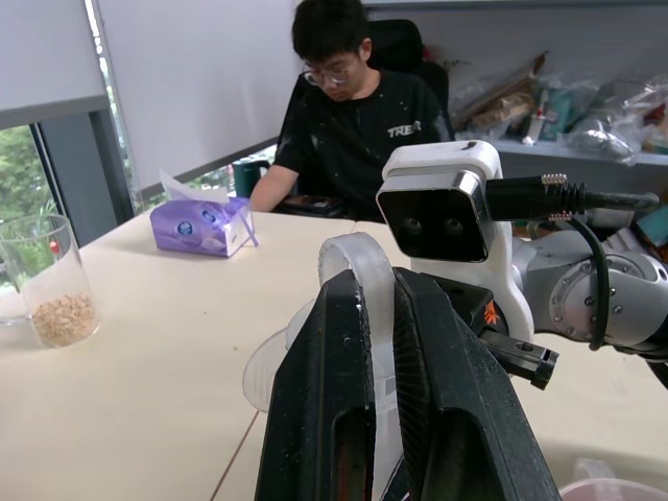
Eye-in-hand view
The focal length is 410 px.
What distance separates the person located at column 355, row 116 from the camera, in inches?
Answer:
It's about 41.6 inches away.
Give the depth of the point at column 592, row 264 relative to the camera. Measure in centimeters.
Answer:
I'd say 22.7 centimeters.
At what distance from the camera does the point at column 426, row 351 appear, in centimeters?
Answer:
Estimated at 6.8 centimeters.
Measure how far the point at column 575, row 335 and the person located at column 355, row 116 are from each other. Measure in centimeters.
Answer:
Somewhere around 91.3 centimeters.
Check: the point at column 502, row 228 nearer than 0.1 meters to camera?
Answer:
No
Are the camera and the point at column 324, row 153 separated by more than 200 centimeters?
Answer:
No
